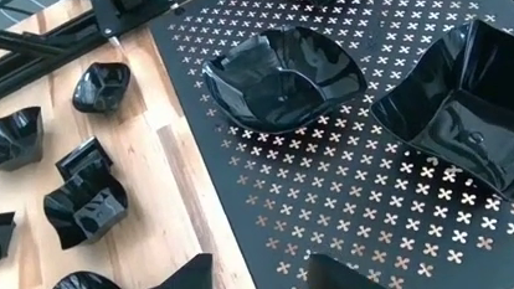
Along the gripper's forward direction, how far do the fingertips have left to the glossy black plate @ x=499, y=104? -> 0.135 metres
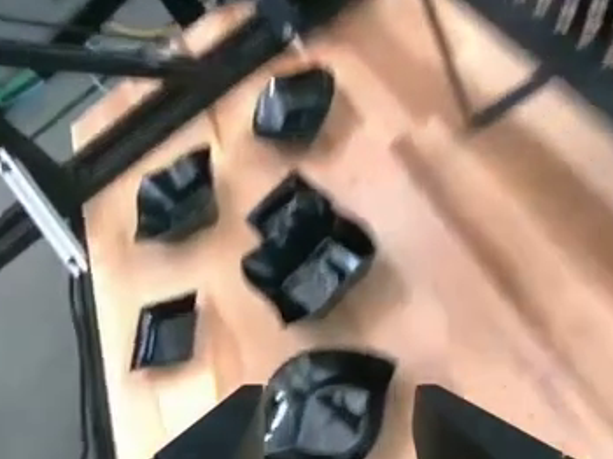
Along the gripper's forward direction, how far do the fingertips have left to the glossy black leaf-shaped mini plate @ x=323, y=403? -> 0.216 metres
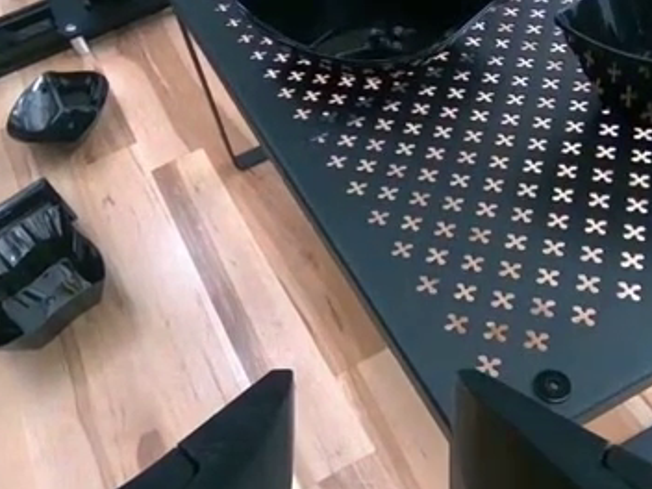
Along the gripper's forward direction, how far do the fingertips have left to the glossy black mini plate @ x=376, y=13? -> 0.189 metres
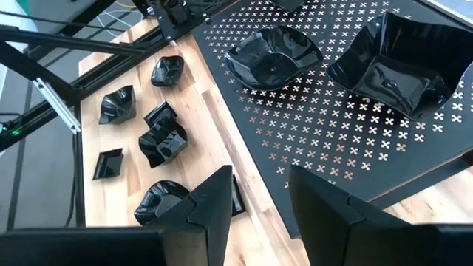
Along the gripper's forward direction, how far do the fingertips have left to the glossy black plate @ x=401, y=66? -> 0.134 metres
